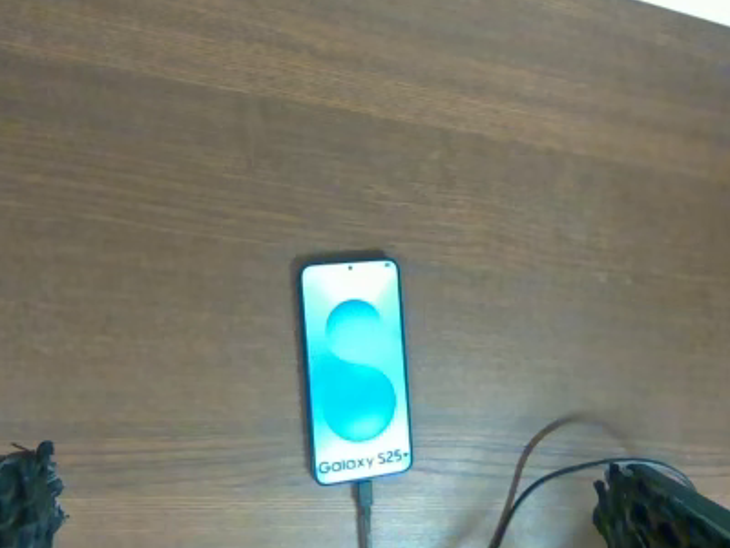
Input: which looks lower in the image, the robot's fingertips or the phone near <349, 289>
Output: the robot's fingertips
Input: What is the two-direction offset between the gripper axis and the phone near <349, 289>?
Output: right 0.2 in, down 4.8 in
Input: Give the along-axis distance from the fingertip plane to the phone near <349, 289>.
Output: 12.2 in
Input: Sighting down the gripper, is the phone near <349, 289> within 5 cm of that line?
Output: no
